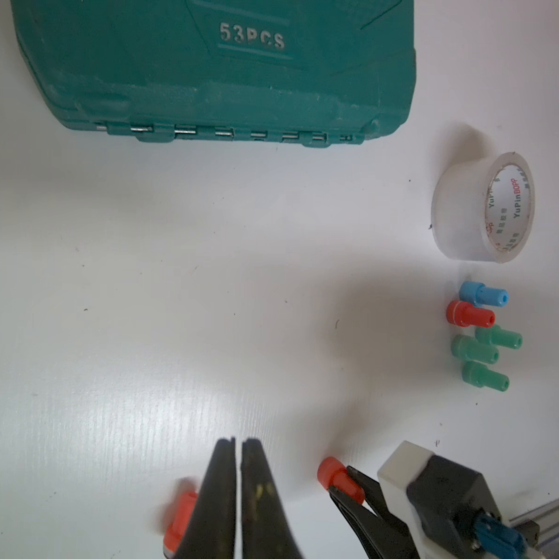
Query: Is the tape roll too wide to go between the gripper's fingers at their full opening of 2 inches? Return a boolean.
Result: True
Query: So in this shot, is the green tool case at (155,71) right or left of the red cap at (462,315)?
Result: Left
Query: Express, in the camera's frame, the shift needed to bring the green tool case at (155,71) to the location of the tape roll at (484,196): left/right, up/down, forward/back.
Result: 10.4 inches to the right; 0.9 inches down; 5.2 inches forward
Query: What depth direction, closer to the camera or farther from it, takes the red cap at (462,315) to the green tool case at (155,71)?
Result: Closer
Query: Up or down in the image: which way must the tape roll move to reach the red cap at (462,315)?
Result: Down
